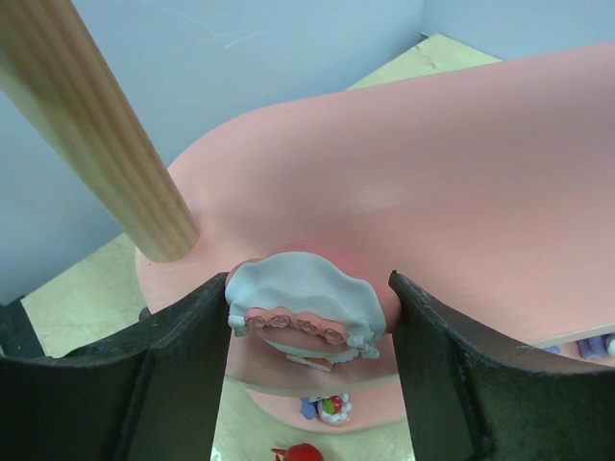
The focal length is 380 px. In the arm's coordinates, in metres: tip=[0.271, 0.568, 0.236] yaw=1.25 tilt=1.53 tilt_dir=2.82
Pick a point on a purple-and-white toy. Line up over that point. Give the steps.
Purple-and-white toy: at (331, 407)
Spot straight below the gripper: (316, 305)
Error right in the image ≈ -0.001 m
Error up in the image ≈ -0.011 m
Image right, in the arm's axes = (cos(yaw), sin(yaw)) = (cos(1.25), sin(1.25)) = (0.315, 0.949)
Image up, in the arm's axes = (-sin(yaw), cos(yaw)) = (-0.949, 0.315)
Move = error right · image right + error up · image up = -0.001 · (0.315, 0.949) + (-0.011) · (-0.949, 0.315) = (0.010, -0.004) m
New position = tip + move = (0.271, 0.568) + (0.010, -0.004) = (0.281, 0.564) m
Length of the move = √(0.010² + (-0.004)²) = 0.011 m
Lined up before moving (within 0.02 m)? 0.011 < 0.02, so yes
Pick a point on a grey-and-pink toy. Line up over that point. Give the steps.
Grey-and-pink toy: at (306, 305)
Spot straight below the gripper: (316, 305)
Error right in the image ≈ 0.002 m
Error up in the image ≈ -0.027 m
Image right, in the arm's axes = (cos(yaw), sin(yaw)) = (cos(1.25), sin(1.25)) = (0.315, 0.949)
Image up, in the arm's axes = (-sin(yaw), cos(yaw)) = (-0.949, 0.315)
Move = error right · image right + error up · image up = 0.002 · (0.315, 0.949) + (-0.027) · (-0.949, 0.315) = (0.026, -0.007) m
New position = tip + move = (0.271, 0.568) + (0.026, -0.007) = (0.297, 0.561) m
Length of the move = √(0.026² + (-0.007)²) = 0.027 m
Lined up before moving (within 0.02 m)? 0.027 ≥ 0.02, so no
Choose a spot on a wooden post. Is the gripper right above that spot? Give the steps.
Wooden post: at (96, 134)
Spot straight below the gripper: (316, 305)
Error right in the image ≈ -0.064 m
Error up in the image ≈ 0.023 m
Image right, in the arm's axes = (cos(yaw), sin(yaw)) = (cos(1.25), sin(1.25)) = (0.315, 0.949)
Image up, in the arm's axes = (-sin(yaw), cos(yaw)) = (-0.949, 0.315)
Move = error right · image right + error up · image up = -0.064 · (0.315, 0.949) + 0.023 · (-0.949, 0.315) = (-0.042, -0.053) m
New position = tip + move = (0.271, 0.568) + (-0.042, -0.053) = (0.229, 0.515) m
Length of the move = √((-0.042)² + (-0.053)²) = 0.068 m
Lined up (within 0.02 m)? 0.068 ≥ 0.02, so no
